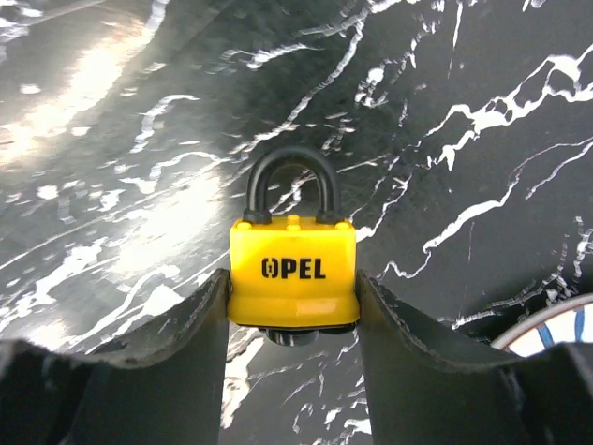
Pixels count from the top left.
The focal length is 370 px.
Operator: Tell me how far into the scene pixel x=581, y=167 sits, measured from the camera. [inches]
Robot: About 7.9 in.
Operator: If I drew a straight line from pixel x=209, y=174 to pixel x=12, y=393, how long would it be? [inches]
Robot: About 6.1 in.
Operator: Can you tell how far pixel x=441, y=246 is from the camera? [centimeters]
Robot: About 20.9 cm.
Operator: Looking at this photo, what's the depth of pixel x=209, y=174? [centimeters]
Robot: About 18.8 cm.
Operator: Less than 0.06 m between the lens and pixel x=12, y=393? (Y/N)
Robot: Y.
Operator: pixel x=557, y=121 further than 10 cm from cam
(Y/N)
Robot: Y.
